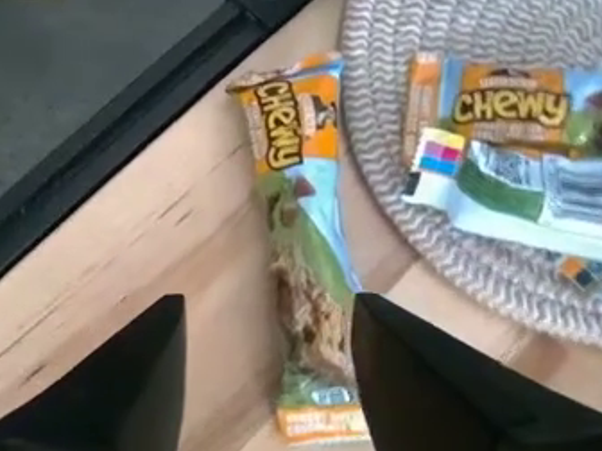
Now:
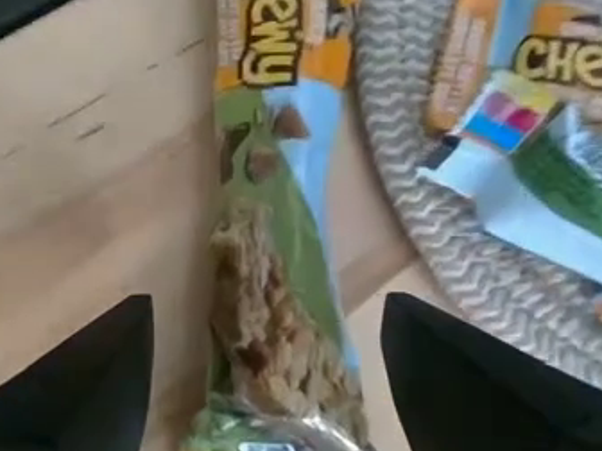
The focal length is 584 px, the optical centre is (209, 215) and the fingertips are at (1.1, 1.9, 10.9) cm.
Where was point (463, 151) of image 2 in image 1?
[425, 180]
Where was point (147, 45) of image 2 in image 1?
[208, 155]
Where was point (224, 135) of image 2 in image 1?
[267, 201]
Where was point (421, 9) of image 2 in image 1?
[386, 89]
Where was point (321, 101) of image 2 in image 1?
[321, 169]
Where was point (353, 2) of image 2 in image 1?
[333, 101]
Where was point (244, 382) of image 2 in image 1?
[304, 351]
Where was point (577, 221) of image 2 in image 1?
[505, 212]
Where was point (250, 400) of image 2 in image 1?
[310, 362]
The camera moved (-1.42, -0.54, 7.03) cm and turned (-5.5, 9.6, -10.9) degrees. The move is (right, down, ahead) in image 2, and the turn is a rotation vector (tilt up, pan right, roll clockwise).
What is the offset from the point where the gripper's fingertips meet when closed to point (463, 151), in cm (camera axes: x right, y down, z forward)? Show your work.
In image 1: (425, 180)
Lens distortion: small
Corrected for the turn = (425, 180) rotated by (5.5, -9.6, 10.9) degrees = (329, 157)
Disparity in x = 329 - 463 = -134 px
Pixels from centre = 329 - 209 = 120 px
Depth = (focal length * move right - pixels from centre * move ahead) / disparity = (584 * (-1.42) - 120 * 7.03) / (-134) = (-829.28 - 843.6) / (-134) = -1672.88 / (-134) = 12.5 cm
Right of the camera = (x - centre x) * depth / focal length = (463 - 209) * 12.5 / 584 = 5.4 cm
Down from the camera = (y - centre y) * depth / focal length = (151 - 215) * 12.5 / 584 = -1.4 cm
From the fingertips = (right, down, depth) - fingertips = (5.4, -1.4, 12.5) - (1.1, 1.9, 10.9) = (4.3, -3.3, 1.6) cm
Between the fingers? no
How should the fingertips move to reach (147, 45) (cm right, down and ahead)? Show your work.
In image 1: (208, 155)
Lens distortion: small
Corrected for the turn = (208, 155) rotated by (5.5, -9.6, 10.9) degrees = (126, 88)
Disparity in y = 88 - 45 = 43 px
Pixels from centre = 88 - 215 = -127 px
Depth = (focal length * move down - pixels from centre * move ahead) / disparity = (584 * (-0.54) - (-127) * 7.03) / 43 = (-315.36 - (-892.81)) / 43 = 577.45 / 43 = 13.4 cm
Right of the camera = (x - centre x) * depth / focal length = (147 - 209) * 13.4 / 584 = -1.4 cm
Down from the camera = (y - centre y) * depth / focal length = (45 - 215) * 13.4 / 584 = -3.9 cm
From the fingertips = (right, down, depth) - fingertips = (-1.4, -3.9, 13.4) - (1.1, 1.9, 10.9) = (-2.5, -5.8, 2.5) cm
Between the fingers? no
